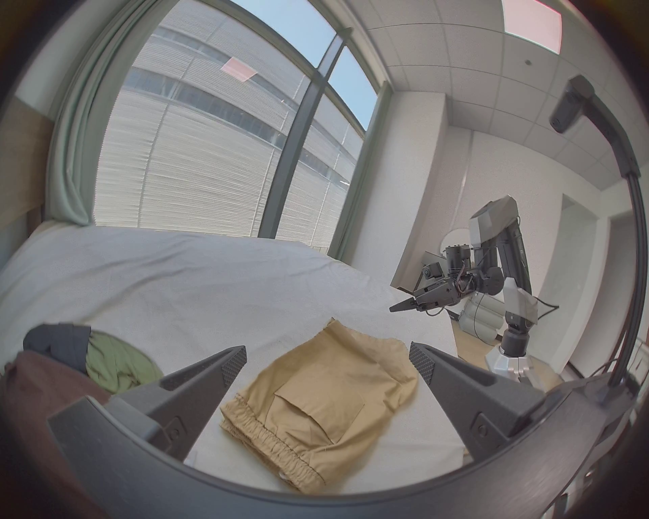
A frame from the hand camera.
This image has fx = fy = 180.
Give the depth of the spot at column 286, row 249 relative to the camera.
129.6 centimeters
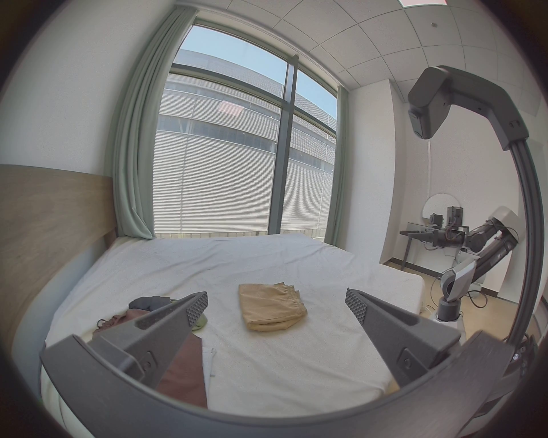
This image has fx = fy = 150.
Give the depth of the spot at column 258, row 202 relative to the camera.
173.4 centimeters
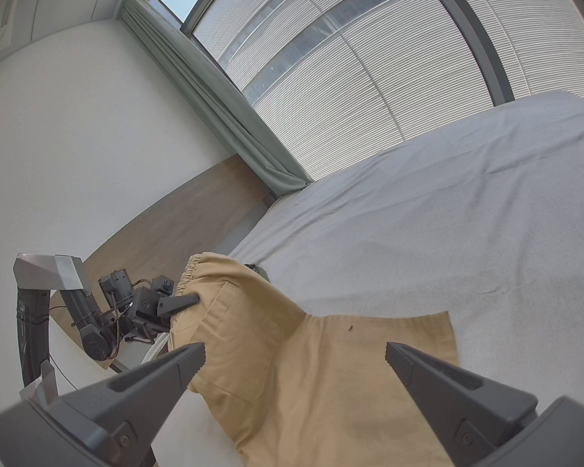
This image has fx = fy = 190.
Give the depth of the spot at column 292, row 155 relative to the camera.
128.3 centimeters
